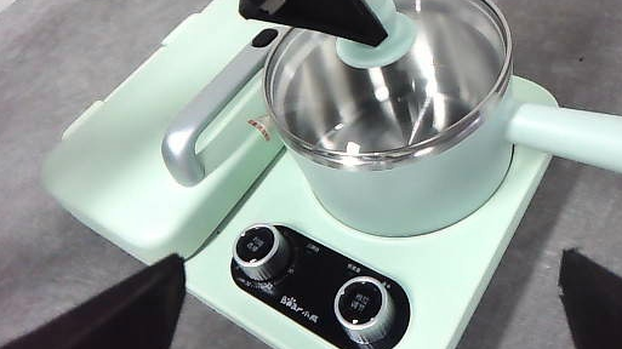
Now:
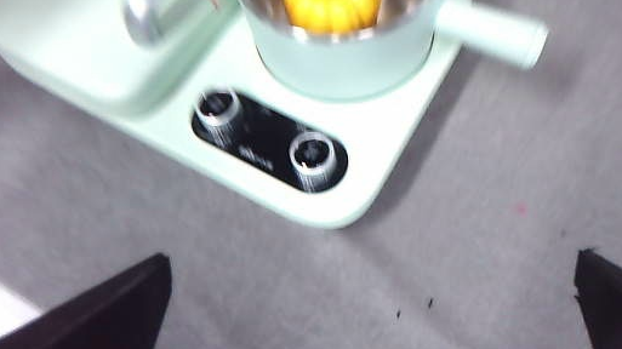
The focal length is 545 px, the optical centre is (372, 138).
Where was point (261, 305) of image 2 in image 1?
out of view
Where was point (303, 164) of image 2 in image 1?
[352, 319]
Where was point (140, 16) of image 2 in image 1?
[178, 153]
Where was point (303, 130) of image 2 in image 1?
[353, 275]
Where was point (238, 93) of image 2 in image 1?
[283, 233]
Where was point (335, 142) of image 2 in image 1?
[392, 289]
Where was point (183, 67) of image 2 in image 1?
[229, 203]
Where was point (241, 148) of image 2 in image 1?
[283, 298]
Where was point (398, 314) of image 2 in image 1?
out of view
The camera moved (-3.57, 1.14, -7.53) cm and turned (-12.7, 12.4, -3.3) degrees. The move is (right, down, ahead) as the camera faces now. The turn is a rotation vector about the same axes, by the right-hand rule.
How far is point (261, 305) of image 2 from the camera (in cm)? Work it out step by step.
Same point in image 1: out of view, so can't triangulate
Depth by eye ≈ 42.3 cm
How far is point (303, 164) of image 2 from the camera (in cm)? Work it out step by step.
Same point in image 1: (352, 319)
Lens distortion: small
With the camera's turn undone = (352, 319) rotated by (12.7, -12.4, 3.3) degrees = (228, 191)
Shift in x = 228 - 303 = -75 px
Pixels from centre = 228 - 372 = -144 px
Depth = (focal length * move right - pixels from centre * move ahead) / shift = (545 * (-3.57) - (-144) * (-7.53)) / (-75) = (-1945.65 - 1084.32) / (-75) = -3029.97 / (-75) = 40.4 cm
